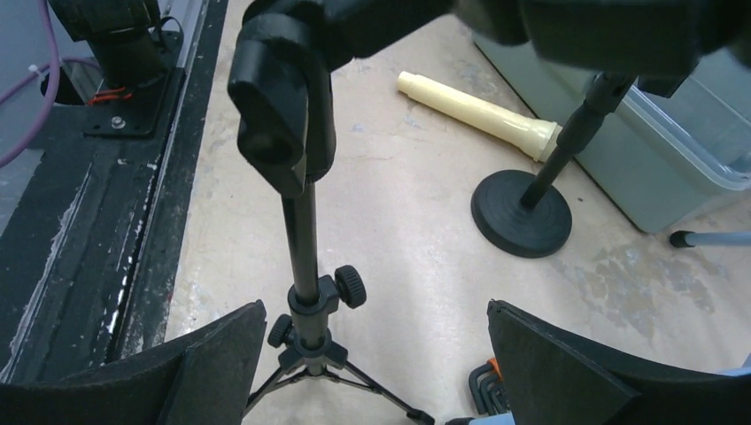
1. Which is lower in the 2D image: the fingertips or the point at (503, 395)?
the point at (503, 395)
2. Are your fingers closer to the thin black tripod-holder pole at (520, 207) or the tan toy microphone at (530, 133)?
thin black tripod-holder pole
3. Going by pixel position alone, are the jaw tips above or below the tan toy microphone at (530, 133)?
below
